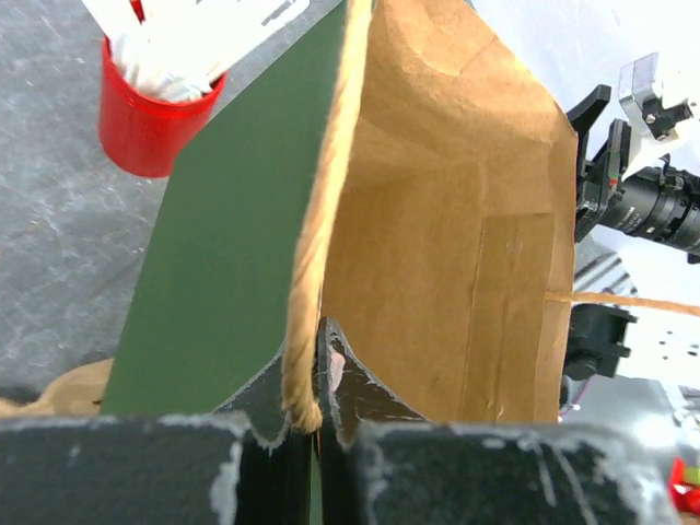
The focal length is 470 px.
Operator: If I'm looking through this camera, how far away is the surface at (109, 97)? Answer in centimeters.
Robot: 40.0 cm, roughly.
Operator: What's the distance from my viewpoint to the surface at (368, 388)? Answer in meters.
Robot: Looks like 0.087 m.
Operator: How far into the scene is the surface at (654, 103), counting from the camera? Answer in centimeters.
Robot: 32.0 cm.
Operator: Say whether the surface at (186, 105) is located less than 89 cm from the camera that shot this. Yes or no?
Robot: yes
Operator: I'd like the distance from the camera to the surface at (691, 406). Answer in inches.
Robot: Estimated at 34.3 in.
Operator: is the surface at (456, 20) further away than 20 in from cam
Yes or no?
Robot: no
